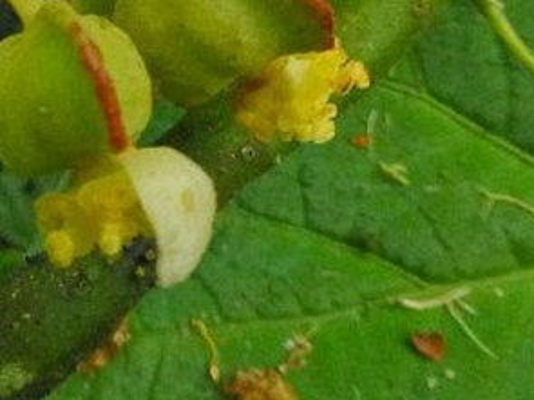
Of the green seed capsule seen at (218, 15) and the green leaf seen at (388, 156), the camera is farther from the green leaf.
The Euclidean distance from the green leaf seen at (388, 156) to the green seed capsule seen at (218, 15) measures 0.069 m.
